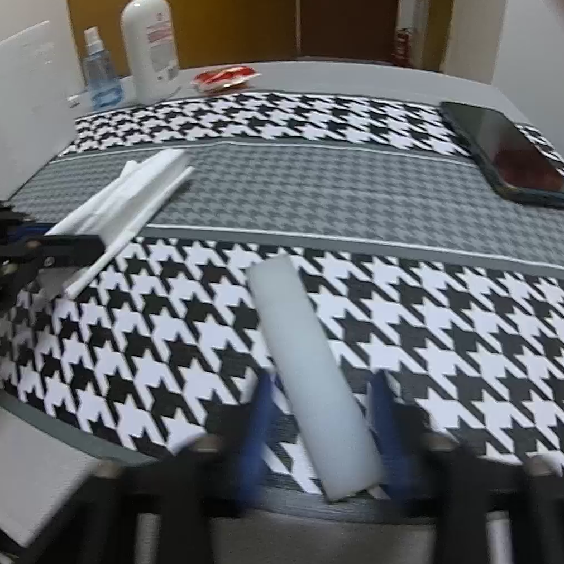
In a list sorted by decreasing x-coordinate, would an object exactly at the image centre come after or before the phone?
after
To group a napkin with the phone, which side of the photo, left or right, should it be placed on?
right
